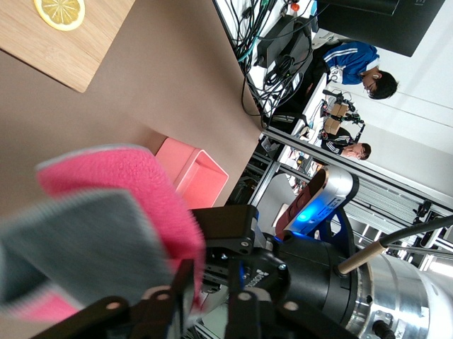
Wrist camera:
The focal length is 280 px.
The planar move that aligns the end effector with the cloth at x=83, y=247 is 0.077 m left and 0.017 m up.
